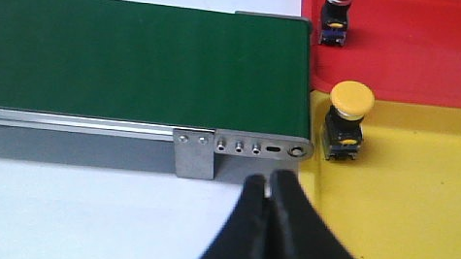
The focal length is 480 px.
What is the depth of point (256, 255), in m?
0.078
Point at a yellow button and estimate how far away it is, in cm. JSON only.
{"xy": [352, 98], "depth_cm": 40.9}
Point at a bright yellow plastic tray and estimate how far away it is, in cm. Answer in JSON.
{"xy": [456, 205], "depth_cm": 43.0}
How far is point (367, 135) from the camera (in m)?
0.477
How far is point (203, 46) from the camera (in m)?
0.447
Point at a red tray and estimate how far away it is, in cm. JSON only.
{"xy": [441, 35], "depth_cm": 59.3}
